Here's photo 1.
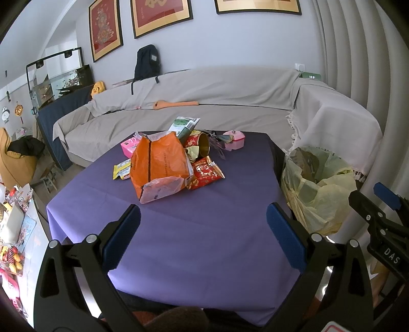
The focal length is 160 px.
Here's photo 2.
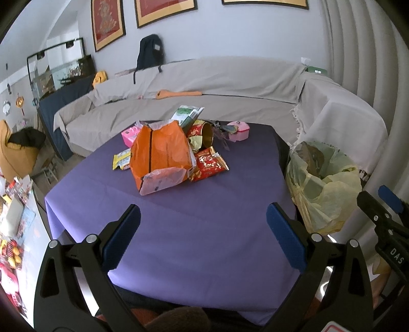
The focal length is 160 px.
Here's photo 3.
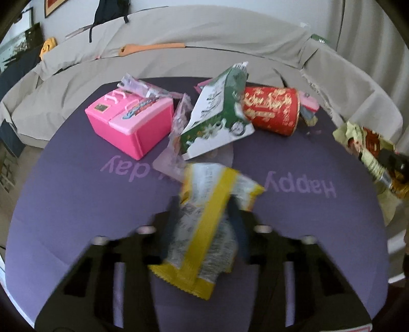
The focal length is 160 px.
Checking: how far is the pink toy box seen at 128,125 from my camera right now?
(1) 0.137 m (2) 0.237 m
(1) 0.137 m
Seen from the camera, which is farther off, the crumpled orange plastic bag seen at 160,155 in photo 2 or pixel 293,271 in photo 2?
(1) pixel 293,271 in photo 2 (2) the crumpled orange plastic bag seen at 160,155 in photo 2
(2) the crumpled orange plastic bag seen at 160,155 in photo 2
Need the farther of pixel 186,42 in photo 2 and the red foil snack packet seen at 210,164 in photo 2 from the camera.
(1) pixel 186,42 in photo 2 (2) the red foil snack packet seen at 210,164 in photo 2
(1) pixel 186,42 in photo 2
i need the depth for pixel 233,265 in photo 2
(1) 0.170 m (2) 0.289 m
(1) 0.170 m
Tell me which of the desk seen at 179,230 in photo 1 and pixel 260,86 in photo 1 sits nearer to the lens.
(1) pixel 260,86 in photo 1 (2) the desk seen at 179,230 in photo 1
(2) the desk seen at 179,230 in photo 1
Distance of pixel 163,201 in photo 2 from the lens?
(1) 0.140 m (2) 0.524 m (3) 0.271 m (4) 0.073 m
(3) 0.271 m
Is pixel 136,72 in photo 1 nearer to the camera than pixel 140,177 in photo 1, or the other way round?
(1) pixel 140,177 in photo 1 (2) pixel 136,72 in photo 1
(1) pixel 140,177 in photo 1
